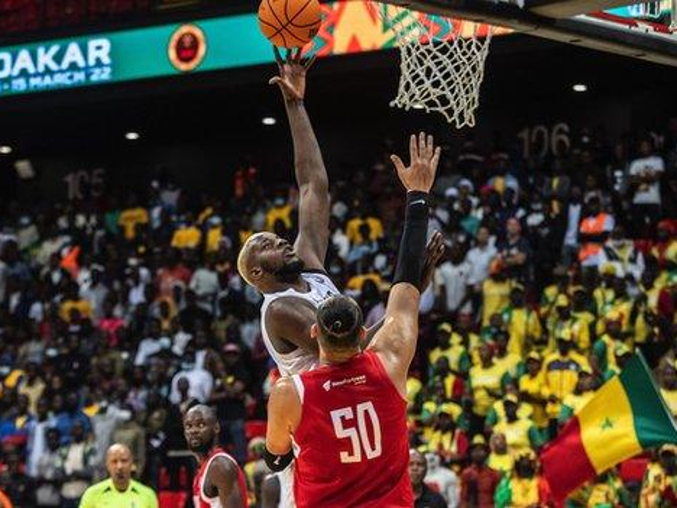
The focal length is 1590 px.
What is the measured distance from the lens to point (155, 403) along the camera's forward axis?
1734cm

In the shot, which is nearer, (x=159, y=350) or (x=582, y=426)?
(x=582, y=426)

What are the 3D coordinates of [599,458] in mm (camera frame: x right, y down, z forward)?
(2158, 1686, 13218)

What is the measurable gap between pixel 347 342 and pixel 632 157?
13.4m

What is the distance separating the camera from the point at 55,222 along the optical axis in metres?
22.7

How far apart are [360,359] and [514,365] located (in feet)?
33.9

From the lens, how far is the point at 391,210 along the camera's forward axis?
64.6ft

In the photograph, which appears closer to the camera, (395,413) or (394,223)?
(395,413)

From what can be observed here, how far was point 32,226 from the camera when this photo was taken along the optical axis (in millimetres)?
22689

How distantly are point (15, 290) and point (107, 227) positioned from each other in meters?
1.61

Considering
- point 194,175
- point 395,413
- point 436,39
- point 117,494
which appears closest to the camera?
point 395,413

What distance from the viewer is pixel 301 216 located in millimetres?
7143

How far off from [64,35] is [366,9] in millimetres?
4612

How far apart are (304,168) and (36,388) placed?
12.0 meters

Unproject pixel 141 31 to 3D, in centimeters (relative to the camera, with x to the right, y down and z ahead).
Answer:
(-252, -284, 2022)

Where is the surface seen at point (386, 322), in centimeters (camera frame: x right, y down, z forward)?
(17, 24, 559)

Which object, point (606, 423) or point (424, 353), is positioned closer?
point (606, 423)

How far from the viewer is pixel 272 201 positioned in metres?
20.7

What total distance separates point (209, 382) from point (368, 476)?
11.9 meters

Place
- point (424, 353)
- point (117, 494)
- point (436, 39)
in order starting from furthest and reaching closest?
point (424, 353) → point (117, 494) → point (436, 39)

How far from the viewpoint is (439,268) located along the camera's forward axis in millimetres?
17660

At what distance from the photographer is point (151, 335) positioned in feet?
61.2

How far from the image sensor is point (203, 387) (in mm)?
17295
